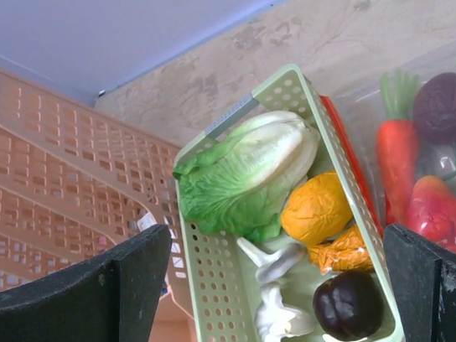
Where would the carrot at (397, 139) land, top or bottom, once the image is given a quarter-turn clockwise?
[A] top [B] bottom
[B] bottom
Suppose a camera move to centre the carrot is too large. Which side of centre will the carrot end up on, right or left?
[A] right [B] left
[B] left
